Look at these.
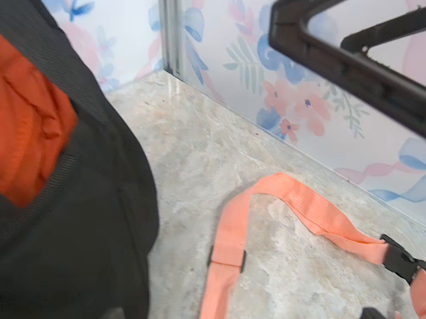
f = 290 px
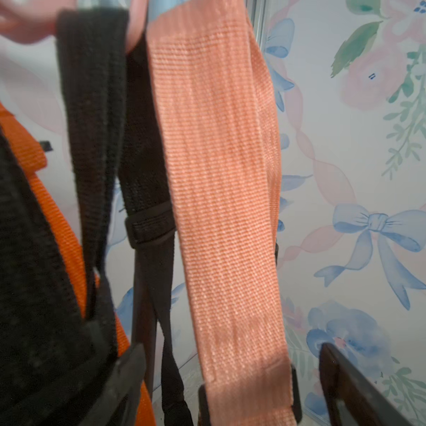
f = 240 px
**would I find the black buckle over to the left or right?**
Left.

